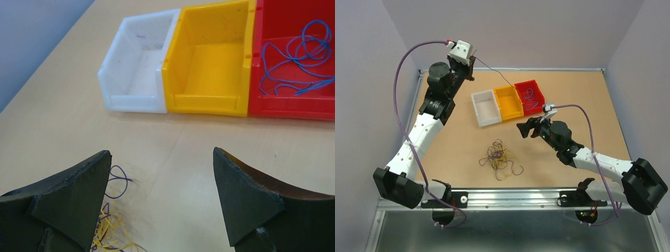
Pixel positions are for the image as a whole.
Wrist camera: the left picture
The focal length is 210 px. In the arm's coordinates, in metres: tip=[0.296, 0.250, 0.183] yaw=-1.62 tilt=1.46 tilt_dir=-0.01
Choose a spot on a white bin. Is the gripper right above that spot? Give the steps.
White bin: at (137, 68)
Where the gripper would land: (205, 202)
Error right in the image ~ -0.110 m
Error up in the image ~ 0.272 m
Image right, in the arm's axes = (cos(yaw), sin(yaw)) = (cos(-1.62), sin(-1.62)) = (-0.049, -0.999)
Image up, in the arm's axes = (-sin(yaw), cos(yaw)) = (0.999, -0.049)
Move = error right * image right + error up * image up = -0.110 * (-0.049, -0.999) + 0.272 * (0.999, -0.049) = (0.277, 0.097) m
Target = tip + move = (0.296, 0.250) + (0.277, 0.097) = (0.573, 0.347) m
Length of the move = sqrt(0.277**2 + 0.097**2) = 0.293 m
Lined up (within 0.02 m)? 0.293 >= 0.02, so no
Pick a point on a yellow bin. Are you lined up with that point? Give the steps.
Yellow bin: at (209, 58)
Where the gripper would land: (205, 202)
Error right in the image ~ 0.038 m
Error up in the image ~ 0.247 m
Image right, in the arm's axes = (cos(yaw), sin(yaw)) = (cos(-1.62), sin(-1.62)) = (-0.049, -0.999)
Image up, in the arm's axes = (-sin(yaw), cos(yaw)) = (0.999, -0.049)
Move = error right * image right + error up * image up = 0.038 * (-0.049, -0.999) + 0.247 * (0.999, -0.049) = (0.245, -0.050) m
Target = tip + move = (0.296, 0.250) + (0.245, -0.050) = (0.541, 0.200) m
Length of the move = sqrt(0.245**2 + (-0.050)**2) = 0.250 m
Lined up (within 0.02 m)? 0.250 >= 0.02, so no
